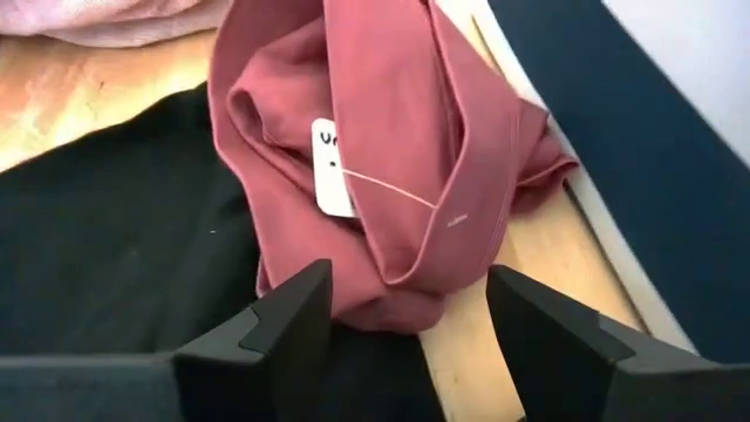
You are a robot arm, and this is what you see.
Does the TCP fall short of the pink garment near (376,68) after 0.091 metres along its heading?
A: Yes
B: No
B
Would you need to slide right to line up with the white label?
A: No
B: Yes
A
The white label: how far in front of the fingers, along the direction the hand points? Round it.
0.03 metres
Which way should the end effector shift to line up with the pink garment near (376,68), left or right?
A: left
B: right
A
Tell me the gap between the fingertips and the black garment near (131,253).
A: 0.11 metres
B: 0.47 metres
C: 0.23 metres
A
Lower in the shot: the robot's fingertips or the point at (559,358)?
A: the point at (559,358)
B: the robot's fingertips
A
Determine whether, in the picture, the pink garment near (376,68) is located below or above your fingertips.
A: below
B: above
B
